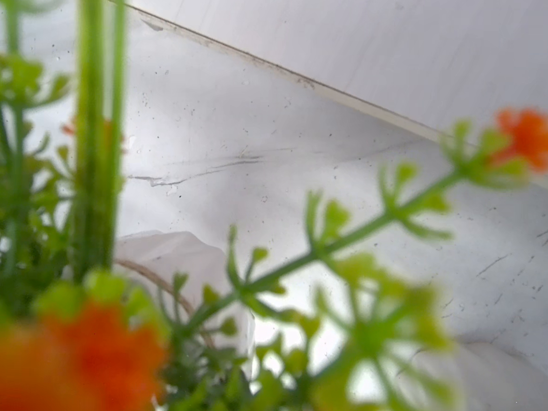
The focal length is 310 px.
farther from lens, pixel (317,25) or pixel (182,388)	pixel (317,25)
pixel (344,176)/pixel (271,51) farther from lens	pixel (344,176)
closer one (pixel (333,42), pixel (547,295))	pixel (333,42)
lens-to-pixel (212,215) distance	244 mm
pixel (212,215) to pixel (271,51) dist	120 mm
